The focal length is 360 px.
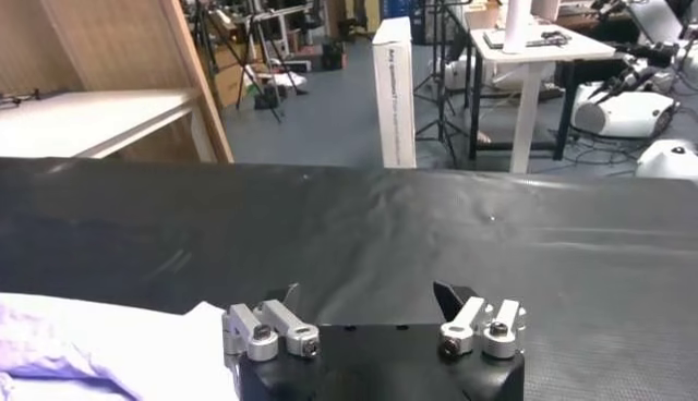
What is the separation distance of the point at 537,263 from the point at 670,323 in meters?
0.11

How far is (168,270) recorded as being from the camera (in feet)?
1.37

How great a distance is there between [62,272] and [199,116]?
98.4cm

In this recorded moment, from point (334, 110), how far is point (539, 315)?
3.40m

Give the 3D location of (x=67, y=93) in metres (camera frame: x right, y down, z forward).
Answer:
(-1.188, -0.473, 1.485)

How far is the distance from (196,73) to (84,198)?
67.2cm

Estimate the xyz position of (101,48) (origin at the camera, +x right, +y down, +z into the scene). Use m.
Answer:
(-1.057, -0.669, 1.507)

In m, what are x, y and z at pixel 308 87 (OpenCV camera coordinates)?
(-0.525, -1.441, 4.358)

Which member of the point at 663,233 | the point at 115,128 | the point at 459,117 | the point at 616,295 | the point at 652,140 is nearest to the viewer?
the point at 616,295

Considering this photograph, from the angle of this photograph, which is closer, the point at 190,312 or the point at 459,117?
the point at 190,312

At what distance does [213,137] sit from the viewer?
128.4cm

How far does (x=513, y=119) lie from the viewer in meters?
2.77

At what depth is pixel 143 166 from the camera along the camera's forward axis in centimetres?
68.5

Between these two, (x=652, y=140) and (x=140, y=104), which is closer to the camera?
(x=140, y=104)

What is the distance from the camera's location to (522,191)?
0.47 m

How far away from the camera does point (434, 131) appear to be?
2783mm

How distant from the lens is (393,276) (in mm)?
372

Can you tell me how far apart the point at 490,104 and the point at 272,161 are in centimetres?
192.4

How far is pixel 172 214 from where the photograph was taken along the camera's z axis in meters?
0.53

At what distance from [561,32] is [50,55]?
2239 millimetres

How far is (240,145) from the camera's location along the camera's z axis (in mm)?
3045

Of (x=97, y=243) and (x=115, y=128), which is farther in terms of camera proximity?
(x=115, y=128)

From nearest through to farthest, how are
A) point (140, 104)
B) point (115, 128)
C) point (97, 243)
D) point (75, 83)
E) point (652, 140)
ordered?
1. point (97, 243)
2. point (115, 128)
3. point (140, 104)
4. point (75, 83)
5. point (652, 140)
